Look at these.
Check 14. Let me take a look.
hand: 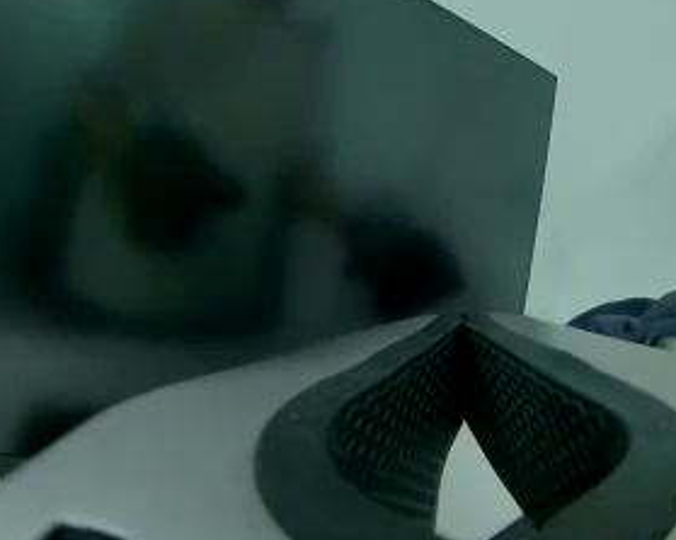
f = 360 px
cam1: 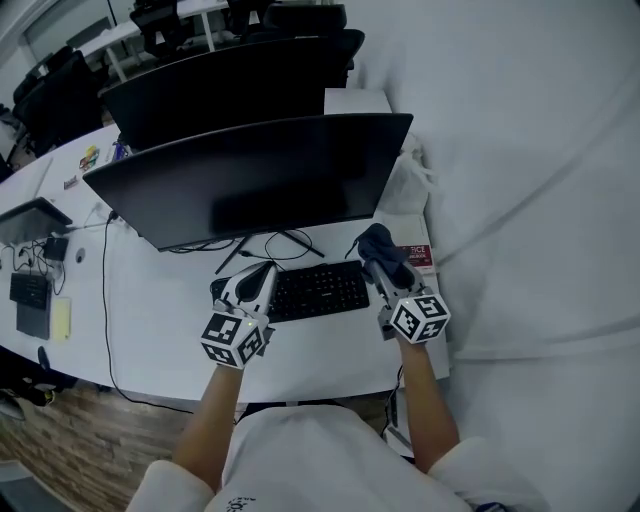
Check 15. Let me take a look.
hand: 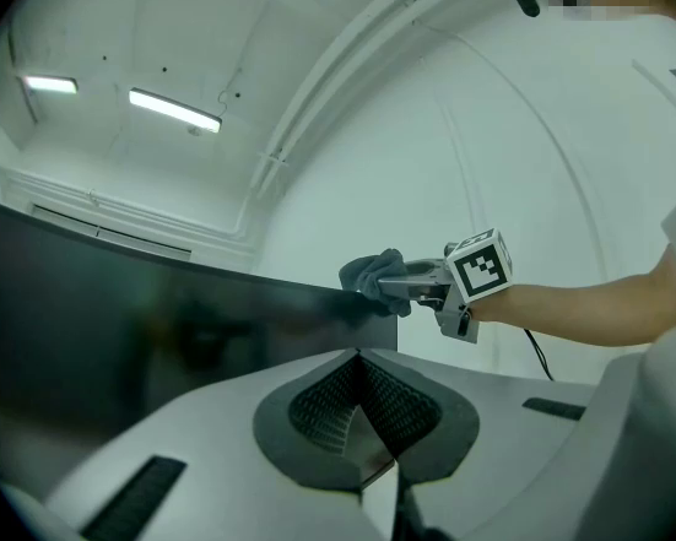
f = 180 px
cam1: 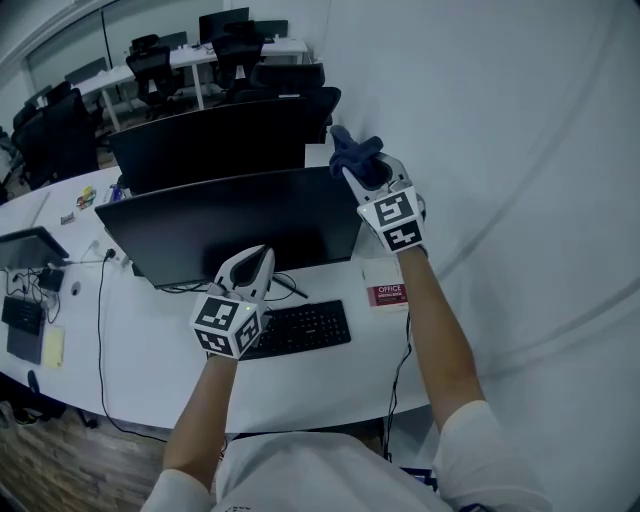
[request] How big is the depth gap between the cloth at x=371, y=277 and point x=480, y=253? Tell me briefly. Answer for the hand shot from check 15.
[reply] Close to 11.2 centimeters.
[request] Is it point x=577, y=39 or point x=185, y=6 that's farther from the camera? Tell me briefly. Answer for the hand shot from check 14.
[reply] Point x=577, y=39 is farther.
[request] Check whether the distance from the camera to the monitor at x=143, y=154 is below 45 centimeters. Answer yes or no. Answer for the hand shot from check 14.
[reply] yes
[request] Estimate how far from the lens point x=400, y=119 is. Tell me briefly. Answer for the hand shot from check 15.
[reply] Depth: 84.7 centimeters.
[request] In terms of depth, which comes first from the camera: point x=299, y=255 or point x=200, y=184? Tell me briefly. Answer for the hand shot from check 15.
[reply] The closer one is point x=299, y=255.
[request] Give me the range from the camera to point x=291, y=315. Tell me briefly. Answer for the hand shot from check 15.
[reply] Maybe 21.1 centimeters.
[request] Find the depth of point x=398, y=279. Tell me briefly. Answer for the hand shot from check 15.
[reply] Roughly 26.9 centimeters.
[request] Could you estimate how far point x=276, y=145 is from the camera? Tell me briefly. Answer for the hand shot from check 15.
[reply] The camera is 182.5 centimeters from point x=276, y=145.
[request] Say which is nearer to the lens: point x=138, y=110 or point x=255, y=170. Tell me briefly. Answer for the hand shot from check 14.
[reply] Point x=138, y=110 is closer.
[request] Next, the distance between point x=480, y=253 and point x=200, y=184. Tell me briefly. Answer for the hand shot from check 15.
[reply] Just about 359.7 centimeters.
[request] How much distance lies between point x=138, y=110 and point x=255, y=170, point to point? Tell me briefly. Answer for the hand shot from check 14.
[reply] Roughly 7.2 centimeters in a straight line.
